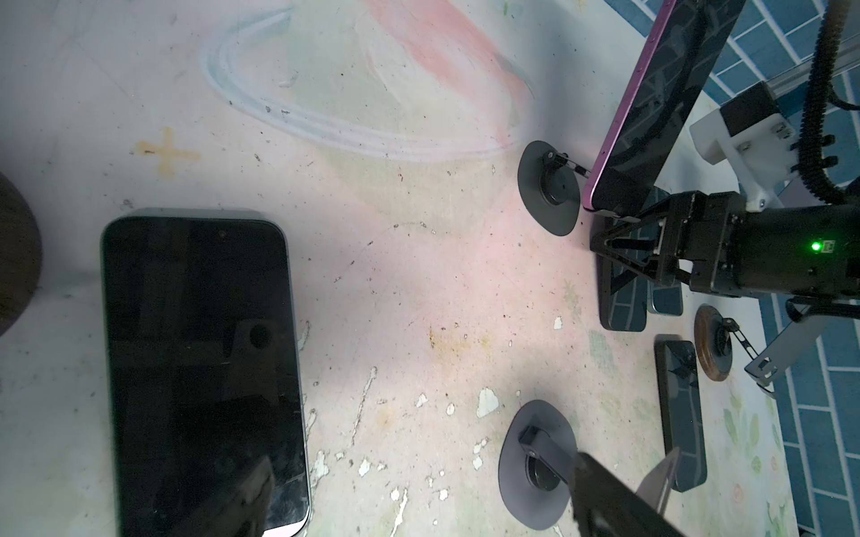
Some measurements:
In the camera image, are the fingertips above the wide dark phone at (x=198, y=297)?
No.
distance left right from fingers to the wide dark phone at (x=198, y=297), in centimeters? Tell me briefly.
Around 9.9 centimeters to the left.
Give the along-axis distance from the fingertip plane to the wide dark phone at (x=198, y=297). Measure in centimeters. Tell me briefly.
Something like 6.3 centimeters.
